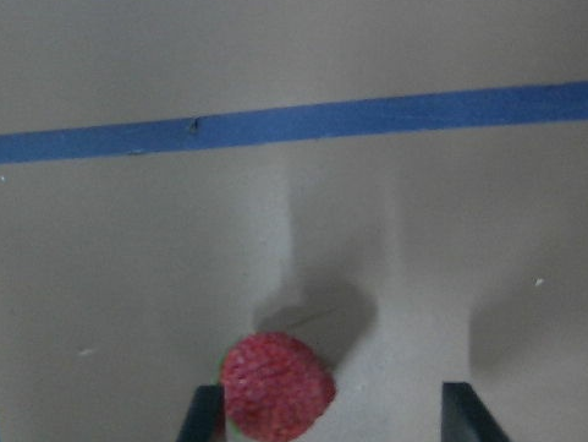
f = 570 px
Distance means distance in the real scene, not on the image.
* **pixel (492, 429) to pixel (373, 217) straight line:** 64 mm.
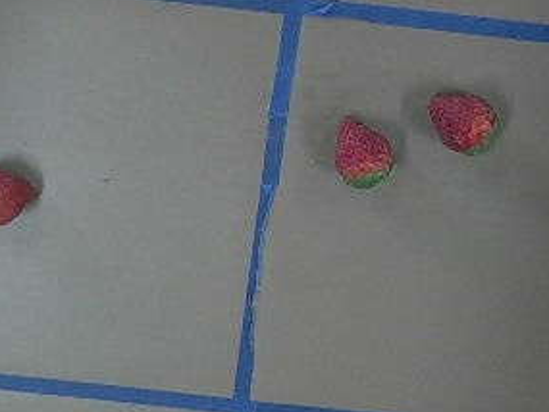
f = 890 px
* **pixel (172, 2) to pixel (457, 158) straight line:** 181 mm.
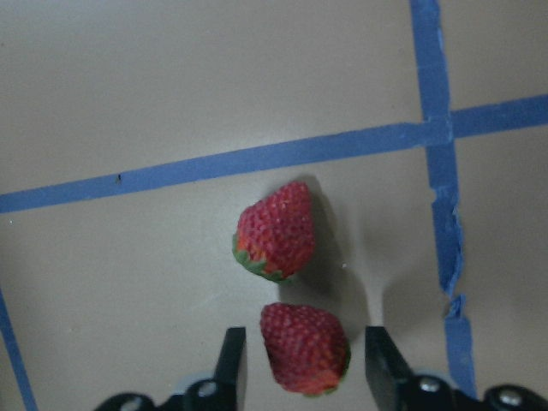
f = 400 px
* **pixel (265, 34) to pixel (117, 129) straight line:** 79 mm.
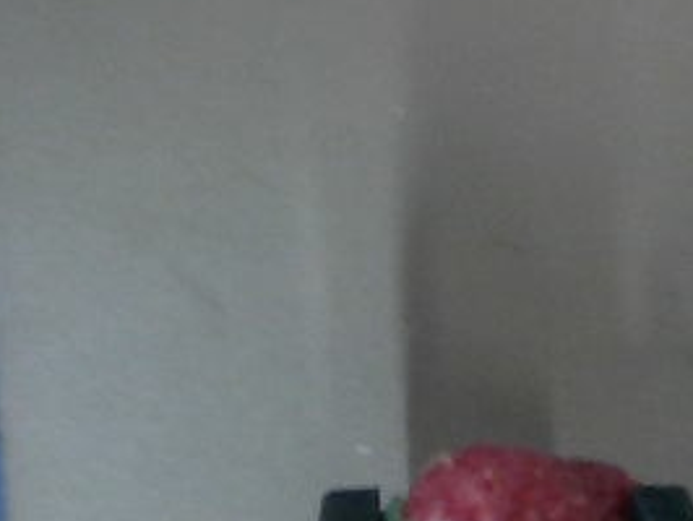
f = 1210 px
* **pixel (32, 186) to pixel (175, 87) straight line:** 25 mm.
